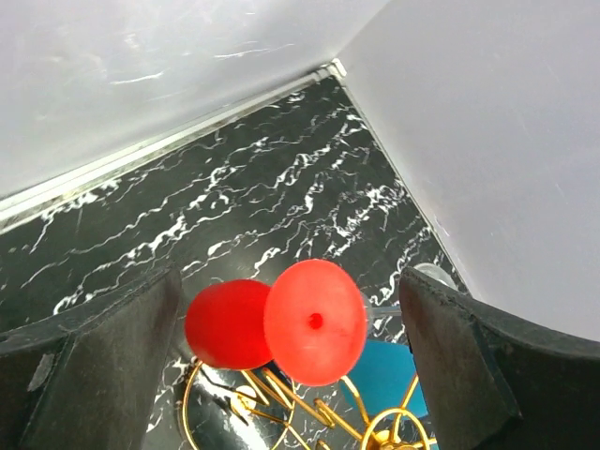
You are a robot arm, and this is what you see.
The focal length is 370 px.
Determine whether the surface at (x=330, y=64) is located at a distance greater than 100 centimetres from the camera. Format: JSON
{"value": false}
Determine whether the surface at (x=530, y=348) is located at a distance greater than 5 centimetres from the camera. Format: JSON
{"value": true}
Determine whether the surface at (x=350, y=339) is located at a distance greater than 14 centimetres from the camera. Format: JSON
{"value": true}
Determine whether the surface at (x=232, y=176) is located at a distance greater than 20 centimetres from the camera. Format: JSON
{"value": true}
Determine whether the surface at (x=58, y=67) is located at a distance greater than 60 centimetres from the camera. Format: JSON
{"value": false}
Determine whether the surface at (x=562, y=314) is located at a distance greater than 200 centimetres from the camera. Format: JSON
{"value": false}
